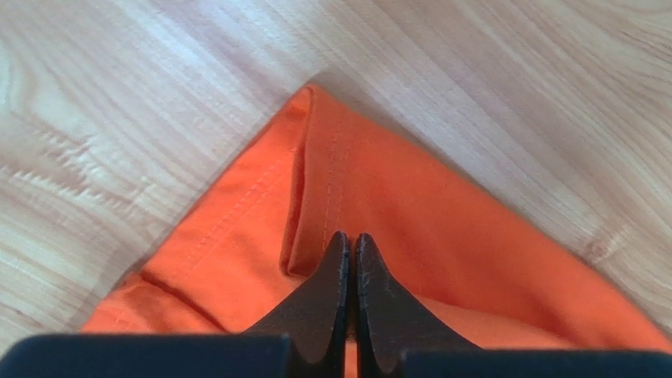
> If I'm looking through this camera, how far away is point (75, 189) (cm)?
20.8
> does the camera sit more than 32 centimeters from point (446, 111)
No
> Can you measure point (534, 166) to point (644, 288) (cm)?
9.6
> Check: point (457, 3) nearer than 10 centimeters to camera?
No
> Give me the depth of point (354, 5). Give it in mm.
177
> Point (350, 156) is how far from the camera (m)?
0.198
